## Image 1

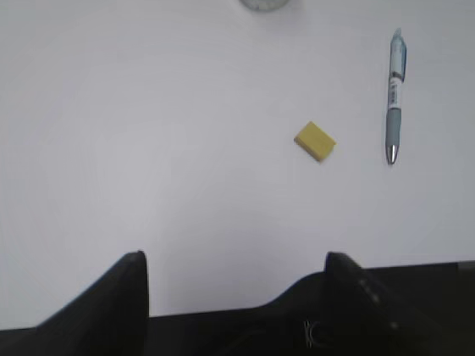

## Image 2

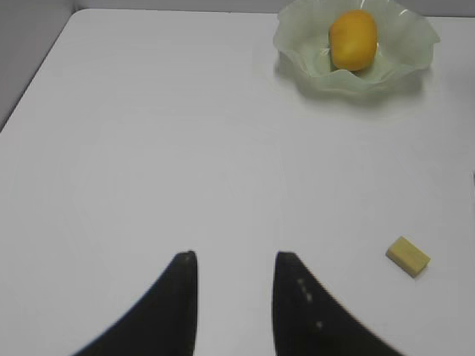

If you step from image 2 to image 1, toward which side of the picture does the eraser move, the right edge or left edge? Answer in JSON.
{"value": "left edge"}
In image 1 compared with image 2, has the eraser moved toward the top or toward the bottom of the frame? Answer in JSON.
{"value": "toward the top"}
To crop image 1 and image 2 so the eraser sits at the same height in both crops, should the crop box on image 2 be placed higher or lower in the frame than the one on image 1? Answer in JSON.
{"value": "lower"}
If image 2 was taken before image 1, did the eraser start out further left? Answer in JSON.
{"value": "no"}
